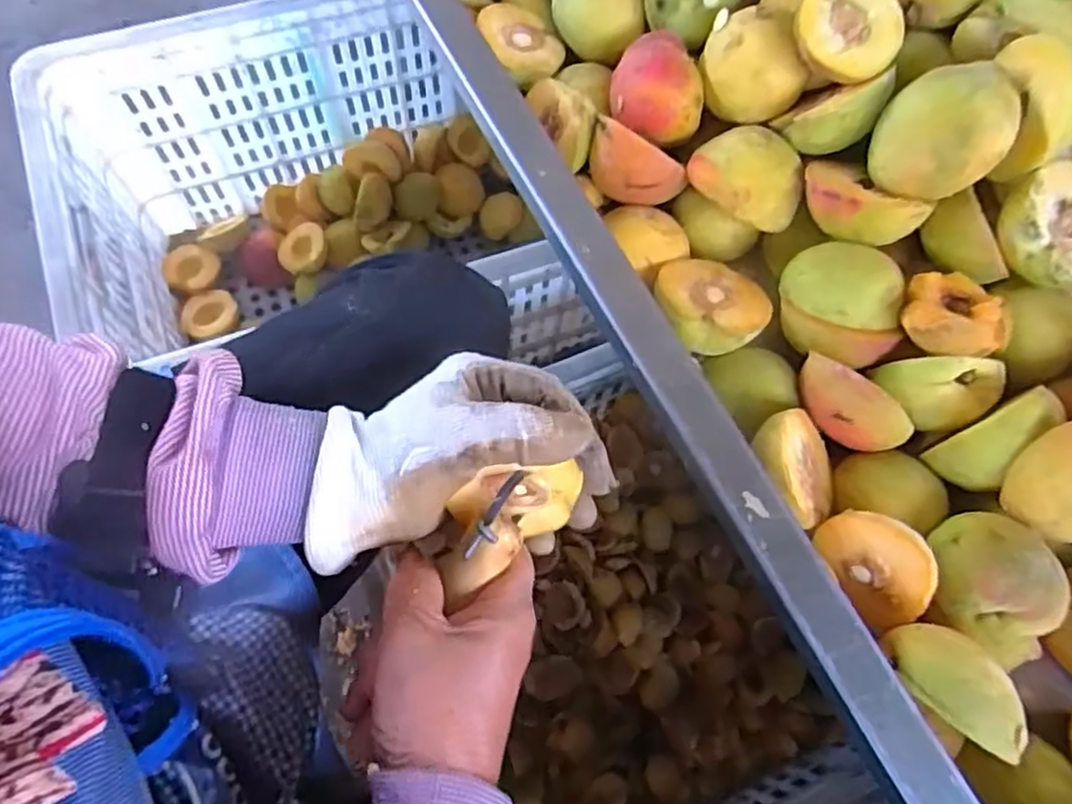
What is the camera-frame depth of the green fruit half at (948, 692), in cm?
29.6
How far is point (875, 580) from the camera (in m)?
0.32
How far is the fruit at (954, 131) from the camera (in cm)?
35.5
